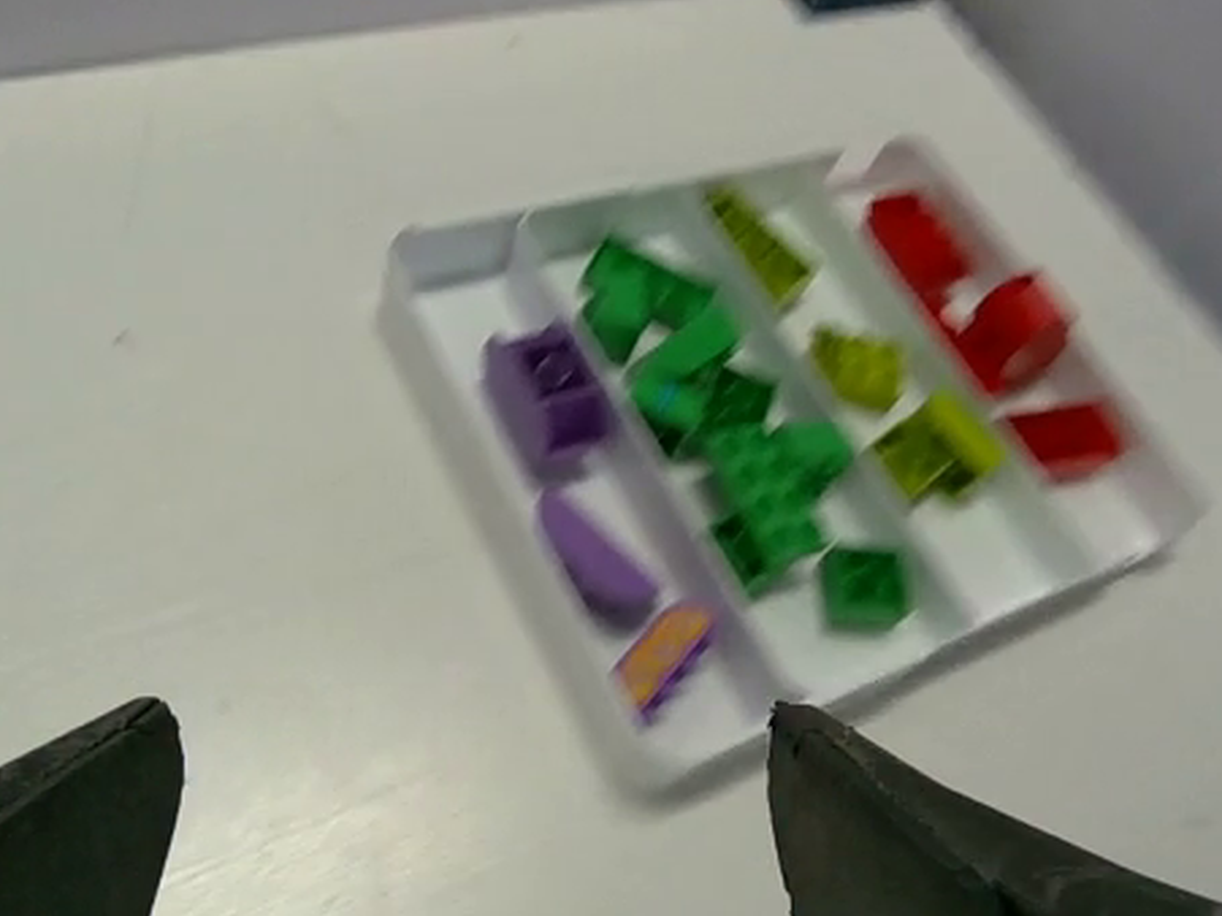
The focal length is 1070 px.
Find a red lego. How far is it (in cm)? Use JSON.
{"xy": [1074, 440], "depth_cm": 53.1}
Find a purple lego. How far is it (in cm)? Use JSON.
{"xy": [548, 399], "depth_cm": 44.5}
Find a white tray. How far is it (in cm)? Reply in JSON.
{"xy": [995, 556], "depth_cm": 51.4}
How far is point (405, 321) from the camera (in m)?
0.476
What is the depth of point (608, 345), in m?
0.498
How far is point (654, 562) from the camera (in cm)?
47.1
